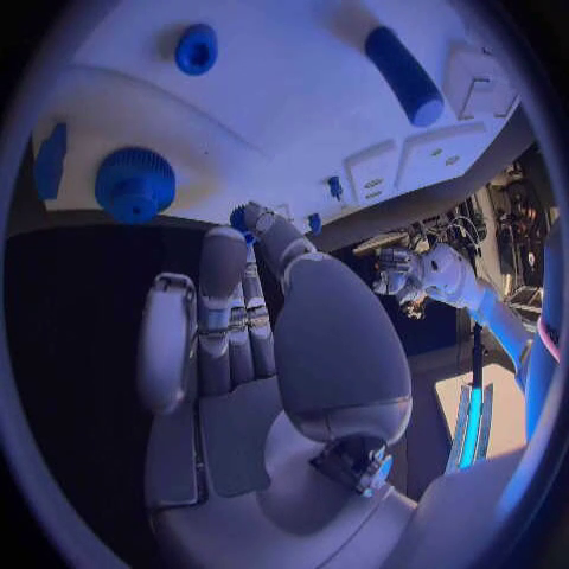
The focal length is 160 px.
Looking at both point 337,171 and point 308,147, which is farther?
point 337,171

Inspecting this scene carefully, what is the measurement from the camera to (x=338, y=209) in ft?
0.819

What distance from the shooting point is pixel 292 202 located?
0.194 meters

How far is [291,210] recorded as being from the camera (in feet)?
0.710

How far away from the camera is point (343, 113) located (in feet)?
0.250

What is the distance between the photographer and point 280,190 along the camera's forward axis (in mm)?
162

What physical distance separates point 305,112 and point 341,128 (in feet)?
0.117

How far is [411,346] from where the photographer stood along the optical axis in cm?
205.3

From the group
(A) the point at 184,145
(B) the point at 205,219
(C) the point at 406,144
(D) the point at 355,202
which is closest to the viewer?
(A) the point at 184,145

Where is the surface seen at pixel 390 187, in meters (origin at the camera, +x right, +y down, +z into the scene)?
(0.163, -0.114, 0.187)

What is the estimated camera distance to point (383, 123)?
8.5cm

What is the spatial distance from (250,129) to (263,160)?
3.6 centimetres

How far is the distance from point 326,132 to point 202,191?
111 millimetres

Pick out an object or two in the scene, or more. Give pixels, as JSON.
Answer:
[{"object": "small blue round knob", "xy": [195, 49]}, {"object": "blue toothed wheel", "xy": [134, 184]}]

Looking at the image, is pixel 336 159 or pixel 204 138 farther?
pixel 336 159

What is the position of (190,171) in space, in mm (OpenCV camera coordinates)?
(-68, -68, 98)

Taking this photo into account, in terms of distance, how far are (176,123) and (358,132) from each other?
4.98 inches

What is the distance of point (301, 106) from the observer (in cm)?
6.8
